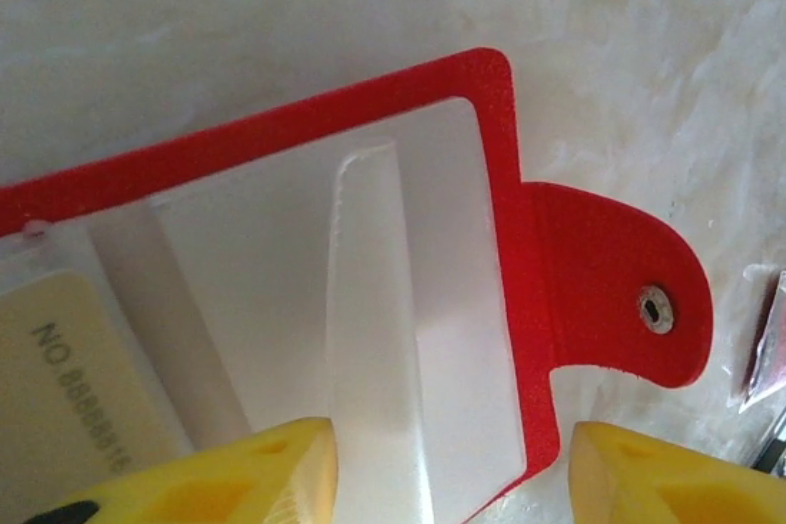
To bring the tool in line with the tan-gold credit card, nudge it left.
